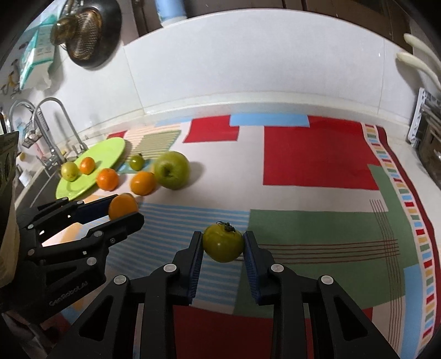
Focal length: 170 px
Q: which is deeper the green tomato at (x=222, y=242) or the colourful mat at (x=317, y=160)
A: The colourful mat
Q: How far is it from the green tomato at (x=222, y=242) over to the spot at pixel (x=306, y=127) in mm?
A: 269 mm
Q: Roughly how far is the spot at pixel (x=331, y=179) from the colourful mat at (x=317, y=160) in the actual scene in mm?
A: 39 mm
